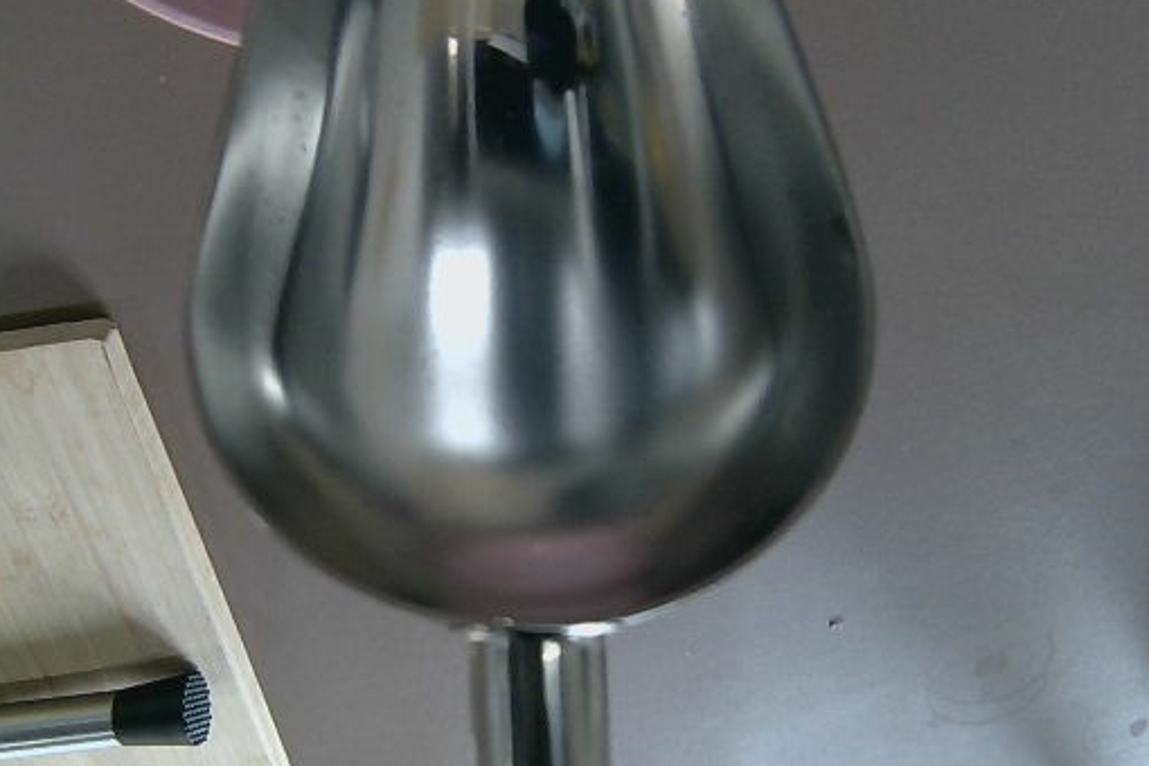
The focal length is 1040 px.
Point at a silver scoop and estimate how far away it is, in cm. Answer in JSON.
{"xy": [530, 294], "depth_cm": 10.8}
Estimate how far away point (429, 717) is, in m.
0.509
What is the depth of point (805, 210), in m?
0.122
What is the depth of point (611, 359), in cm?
10.9
